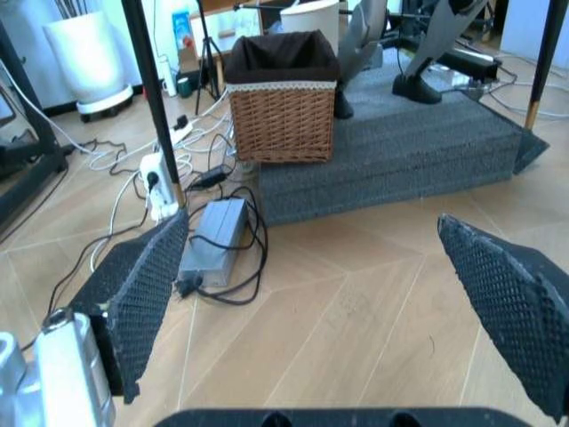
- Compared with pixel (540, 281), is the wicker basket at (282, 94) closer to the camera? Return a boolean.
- False
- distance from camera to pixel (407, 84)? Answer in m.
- Roughly 1.127 m.
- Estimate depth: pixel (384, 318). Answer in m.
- 0.636 m from the camera.
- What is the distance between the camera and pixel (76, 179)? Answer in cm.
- The camera is 144.4 cm from pixel (76, 179).
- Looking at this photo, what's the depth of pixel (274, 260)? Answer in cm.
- Estimated at 81.3 cm.
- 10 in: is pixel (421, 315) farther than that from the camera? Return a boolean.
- True
